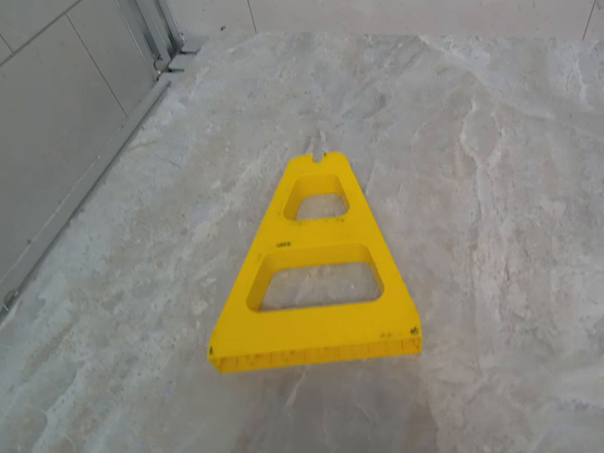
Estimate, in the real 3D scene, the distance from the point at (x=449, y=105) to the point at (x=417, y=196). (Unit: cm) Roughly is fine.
approx 9 centimeters

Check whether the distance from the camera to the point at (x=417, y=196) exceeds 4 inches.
yes

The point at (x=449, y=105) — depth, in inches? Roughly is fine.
It's roughly 11 inches from the lens.

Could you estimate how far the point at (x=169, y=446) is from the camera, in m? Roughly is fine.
Roughly 0.17 meters from the viewpoint.

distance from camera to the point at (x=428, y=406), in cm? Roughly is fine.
Around 16 centimeters.

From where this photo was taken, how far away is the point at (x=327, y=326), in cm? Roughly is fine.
Around 18 centimeters.

